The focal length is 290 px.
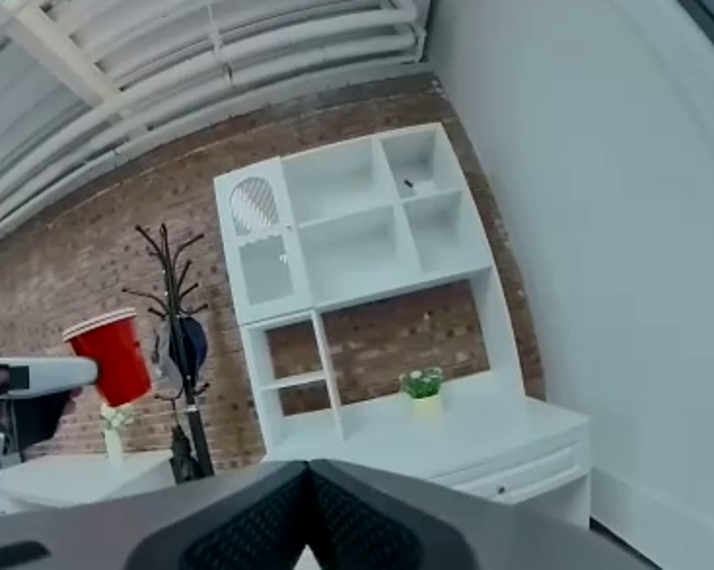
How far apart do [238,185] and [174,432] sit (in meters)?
1.062

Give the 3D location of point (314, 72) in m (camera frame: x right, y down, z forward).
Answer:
(-0.200, -1.183, 1.462)

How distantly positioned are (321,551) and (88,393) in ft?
6.932

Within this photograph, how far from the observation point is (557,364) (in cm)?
124.9

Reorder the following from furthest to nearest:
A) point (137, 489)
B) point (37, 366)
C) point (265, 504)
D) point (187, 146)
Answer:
point (187, 146)
point (137, 489)
point (37, 366)
point (265, 504)

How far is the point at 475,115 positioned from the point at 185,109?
1.606m

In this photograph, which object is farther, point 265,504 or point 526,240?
point 526,240

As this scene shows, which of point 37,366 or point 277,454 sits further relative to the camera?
point 277,454

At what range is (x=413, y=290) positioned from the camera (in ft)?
4.261

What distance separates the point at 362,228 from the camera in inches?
51.93

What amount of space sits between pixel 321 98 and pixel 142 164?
1.199m

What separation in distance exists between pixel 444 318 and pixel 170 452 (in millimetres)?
1590

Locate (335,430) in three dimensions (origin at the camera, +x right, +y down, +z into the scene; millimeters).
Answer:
(-73, 570, 1061)

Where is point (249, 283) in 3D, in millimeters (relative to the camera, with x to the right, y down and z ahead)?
(-415, -13, 1095)

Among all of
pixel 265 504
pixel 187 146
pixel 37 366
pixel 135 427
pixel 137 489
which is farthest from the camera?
pixel 187 146

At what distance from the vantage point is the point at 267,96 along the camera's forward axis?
5.126 feet

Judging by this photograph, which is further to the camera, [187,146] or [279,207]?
[187,146]

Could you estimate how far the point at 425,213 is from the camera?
132.0cm

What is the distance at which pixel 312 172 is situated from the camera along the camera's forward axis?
1324 millimetres

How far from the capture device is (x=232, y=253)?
1107 millimetres

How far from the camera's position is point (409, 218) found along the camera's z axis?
1349 millimetres

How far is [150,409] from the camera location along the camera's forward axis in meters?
1.272

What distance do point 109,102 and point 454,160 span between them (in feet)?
5.654
